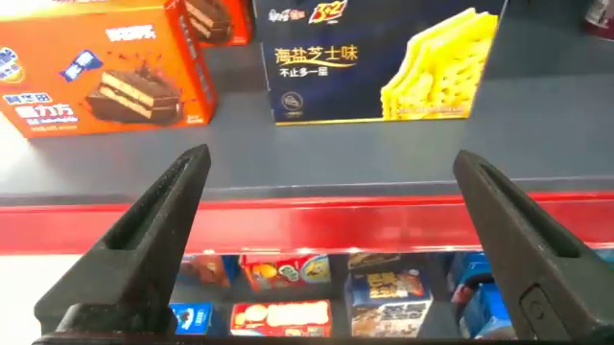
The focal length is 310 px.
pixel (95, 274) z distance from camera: 6.9 cm
